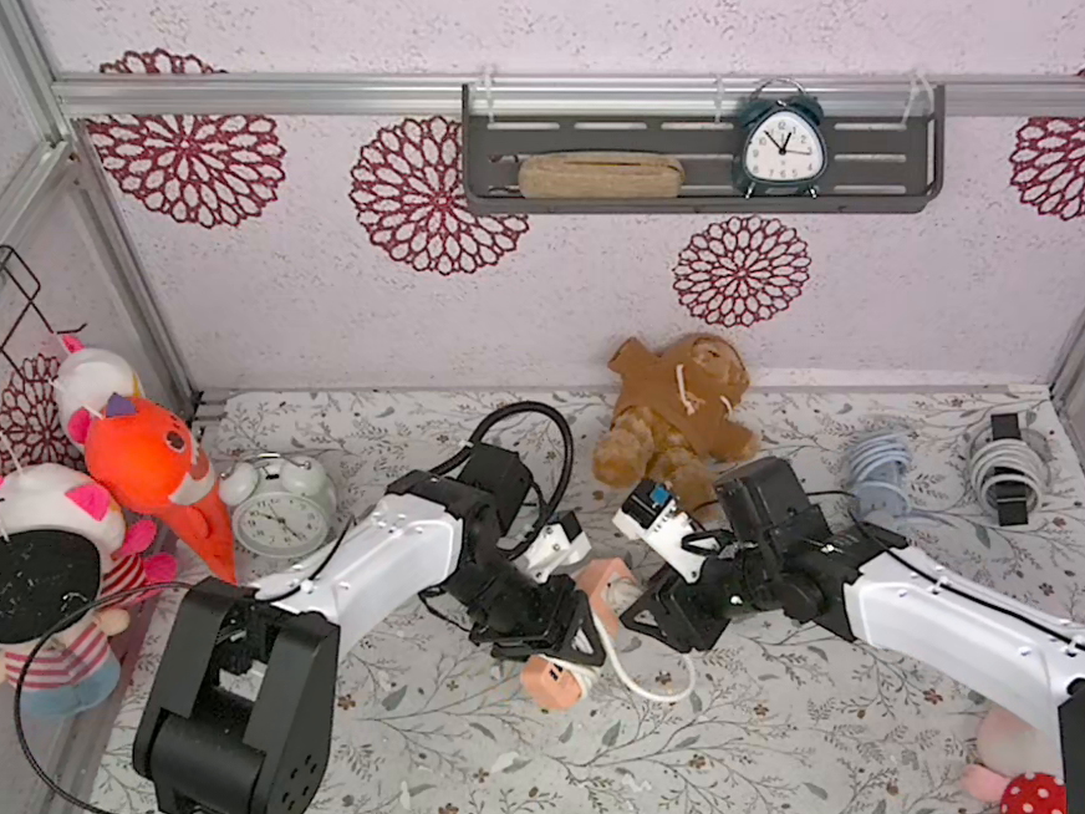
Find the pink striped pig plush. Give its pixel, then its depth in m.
(76, 502), 0.854 m
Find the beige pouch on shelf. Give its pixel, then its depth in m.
(541, 176), 0.902 m
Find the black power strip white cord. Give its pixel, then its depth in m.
(1009, 471), 1.060 m
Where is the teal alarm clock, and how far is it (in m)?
(780, 147), 0.915 m
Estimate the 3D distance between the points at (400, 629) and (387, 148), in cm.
52.6
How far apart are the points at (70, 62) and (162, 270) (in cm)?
25.3
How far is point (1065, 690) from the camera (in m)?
0.502
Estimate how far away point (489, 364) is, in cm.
125.3
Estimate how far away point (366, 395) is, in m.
1.245
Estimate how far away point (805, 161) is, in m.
0.915
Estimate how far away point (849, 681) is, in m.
0.979
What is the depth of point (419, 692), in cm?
96.8
